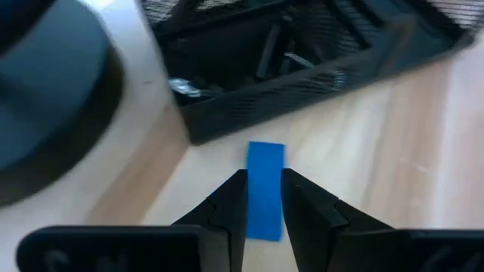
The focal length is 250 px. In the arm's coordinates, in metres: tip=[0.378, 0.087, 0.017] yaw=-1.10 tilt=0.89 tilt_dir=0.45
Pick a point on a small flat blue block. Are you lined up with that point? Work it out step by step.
Small flat blue block: at (265, 188)
Where the gripper would land, going straight down: (263, 193)
Gap right in the image ≈ 0.001 m
Gap up in the image ≈ 0.002 m
Image right, in the arm's axes = (cos(yaw), sin(yaw)) = (cos(-1.10), sin(-1.10)) = (0.454, -0.891)
Image up, in the arm's axes = (-sin(yaw), cos(yaw)) = (0.891, 0.454)
Move = gap right * image right + gap up * image up = 0.001 * (0.454, -0.891) + 0.002 * (0.891, 0.454) = (0.002, 0.000) m
Target = tip + move = (0.378, 0.087) + (0.002, 0.000) = (0.380, 0.087) m
Distance to move = sqrt(0.002^2 + 0.000^2) = 0.002 m
Lined up (within 0.02 m)? 0.002 < 0.02, so yes
